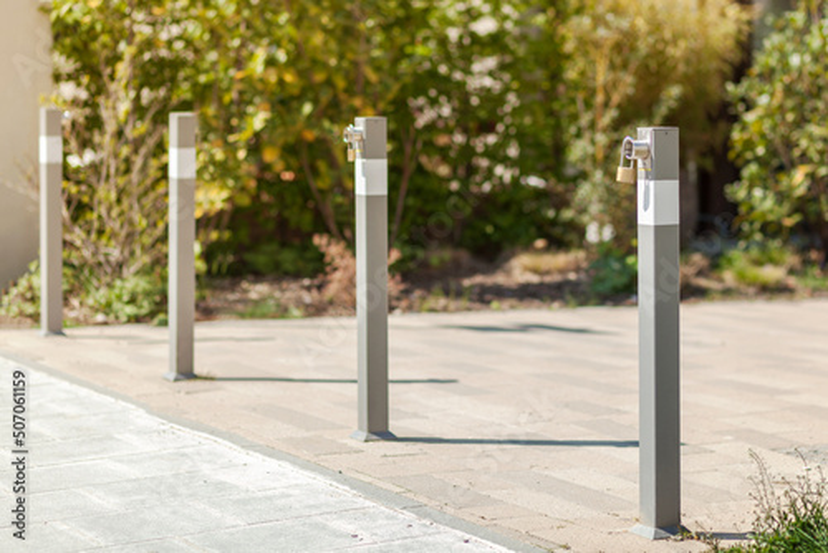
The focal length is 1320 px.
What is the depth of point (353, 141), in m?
5.801
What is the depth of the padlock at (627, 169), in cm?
436.3
